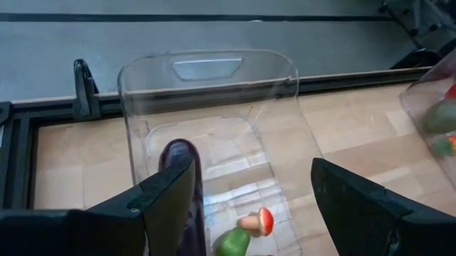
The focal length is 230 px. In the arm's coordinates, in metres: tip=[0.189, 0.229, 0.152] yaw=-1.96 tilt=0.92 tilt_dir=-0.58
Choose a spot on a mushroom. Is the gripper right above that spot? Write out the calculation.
Mushroom: at (258, 222)
Going straight down, the gripper lands at: (205, 222)
Gap right in the image ≈ 0.057 m
Gap up in the image ≈ 0.002 m
Image right, in the arm's axes = (cos(yaw), sin(yaw)) = (cos(-1.96), sin(-1.96)) = (-0.379, -0.925)
Image up, in the arm's axes = (-sin(yaw), cos(yaw)) = (0.925, -0.379)
Move = gap right × image right + gap up × image up = 0.057 × (-0.379, -0.925) + 0.002 × (0.925, -0.379) = (-0.020, -0.053) m
Target = tip + move = (0.189, 0.229) + (-0.020, -0.053) = (0.169, 0.176) m
Length of the move = √((-0.020)² + (-0.053)²) = 0.057 m
Lined up (within 0.02 m)? 0.057 ≥ 0.02, so no
